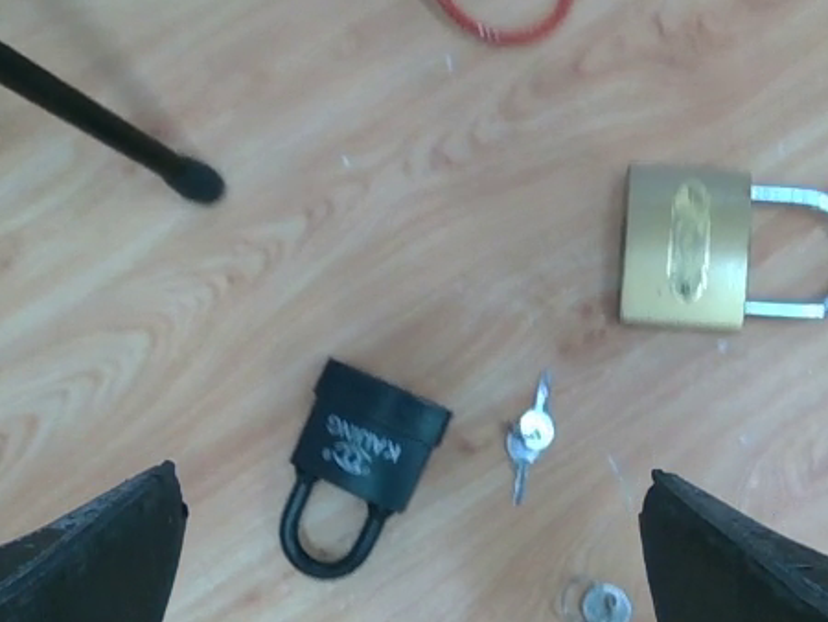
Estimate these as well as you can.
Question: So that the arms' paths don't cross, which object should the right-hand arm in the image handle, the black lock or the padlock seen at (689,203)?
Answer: the padlock

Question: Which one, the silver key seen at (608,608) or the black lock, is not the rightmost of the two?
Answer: the black lock

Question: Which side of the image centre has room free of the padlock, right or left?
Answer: left

